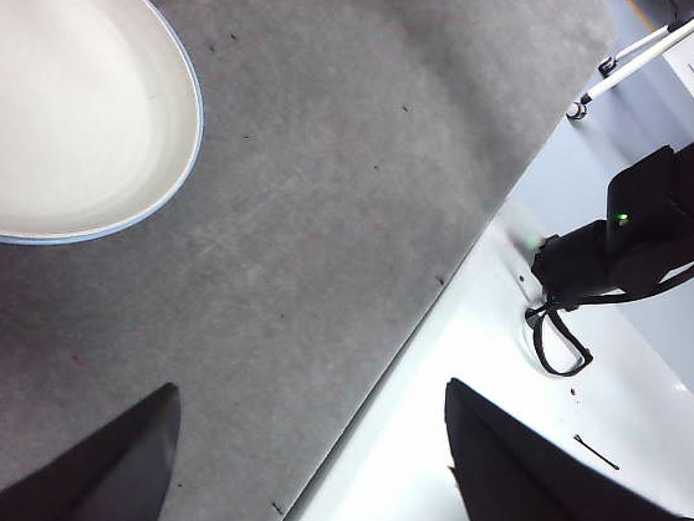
Measured from the fingertips, the white plate seen at (x=32, y=100) is 28.1 centimetres away.
Relative to the jaws, the side-to-side position of the green light seen at (x=622, y=218) is 24.0 centimetres to the right.
Depth-wise, along the approach, the green light seen at (x=622, y=218) lies in front of the fingers by 32.3 centimetres.
